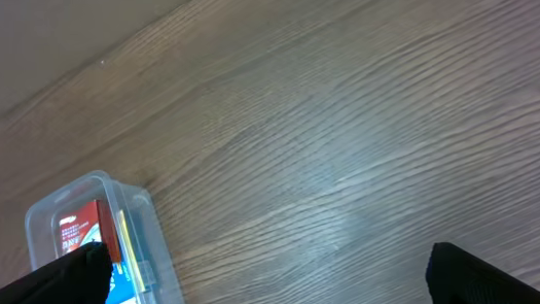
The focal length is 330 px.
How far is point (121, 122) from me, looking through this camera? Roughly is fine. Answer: I'd estimate 54 cm.
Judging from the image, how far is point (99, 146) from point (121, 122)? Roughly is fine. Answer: Roughly 6 cm.
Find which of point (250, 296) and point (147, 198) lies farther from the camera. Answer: Point (147, 198) lies farther out.
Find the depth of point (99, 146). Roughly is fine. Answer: Point (99, 146) sits about 54 cm away.
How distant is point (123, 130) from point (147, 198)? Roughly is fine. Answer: I'd say 12 cm.
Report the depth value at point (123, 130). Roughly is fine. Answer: Roughly 53 cm.
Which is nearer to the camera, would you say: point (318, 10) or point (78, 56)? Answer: Point (318, 10), it seems.
